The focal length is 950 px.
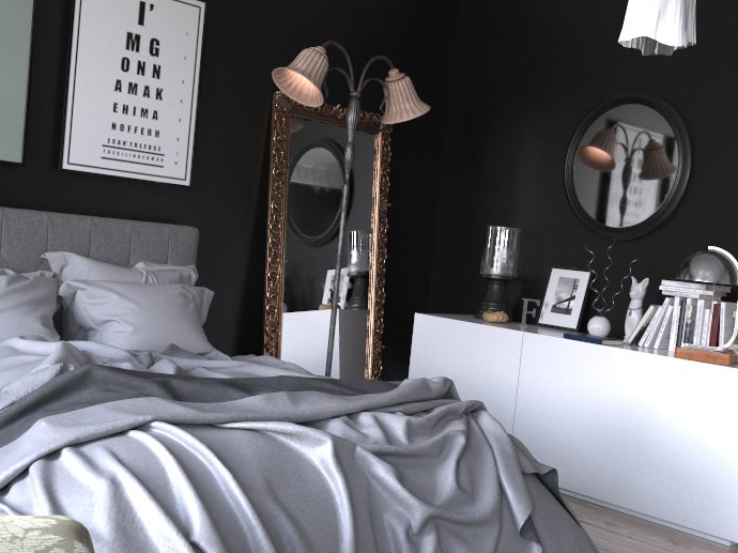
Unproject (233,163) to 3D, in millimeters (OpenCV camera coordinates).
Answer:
(-818, -686, 5841)

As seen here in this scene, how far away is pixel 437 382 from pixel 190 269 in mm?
2052

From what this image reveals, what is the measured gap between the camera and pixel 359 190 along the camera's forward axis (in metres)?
6.43

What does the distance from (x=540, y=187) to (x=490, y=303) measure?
0.85 metres

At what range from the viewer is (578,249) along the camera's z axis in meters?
6.07

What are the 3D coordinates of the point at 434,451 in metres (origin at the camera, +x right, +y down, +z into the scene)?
(0.23, 0.62, 3.32)

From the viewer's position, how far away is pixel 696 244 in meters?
5.44

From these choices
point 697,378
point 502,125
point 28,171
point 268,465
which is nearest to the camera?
point 268,465

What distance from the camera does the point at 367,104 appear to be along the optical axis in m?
6.49

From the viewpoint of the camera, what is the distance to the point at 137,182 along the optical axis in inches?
214

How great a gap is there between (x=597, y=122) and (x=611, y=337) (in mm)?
1365

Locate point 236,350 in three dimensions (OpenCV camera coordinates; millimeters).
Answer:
(-823, 463, 5977)

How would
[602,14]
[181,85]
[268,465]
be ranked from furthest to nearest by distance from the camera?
[602,14]
[181,85]
[268,465]

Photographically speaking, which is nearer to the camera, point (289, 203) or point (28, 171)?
point (28, 171)

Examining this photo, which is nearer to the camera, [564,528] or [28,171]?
[564,528]

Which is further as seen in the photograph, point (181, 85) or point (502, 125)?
point (502, 125)

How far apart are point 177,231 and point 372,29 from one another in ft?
6.77

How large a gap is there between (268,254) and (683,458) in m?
2.74

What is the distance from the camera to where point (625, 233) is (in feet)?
18.8

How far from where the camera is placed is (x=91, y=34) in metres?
5.14

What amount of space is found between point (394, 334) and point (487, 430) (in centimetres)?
329

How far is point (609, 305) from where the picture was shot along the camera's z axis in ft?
19.2

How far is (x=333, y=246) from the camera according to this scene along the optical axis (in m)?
6.27
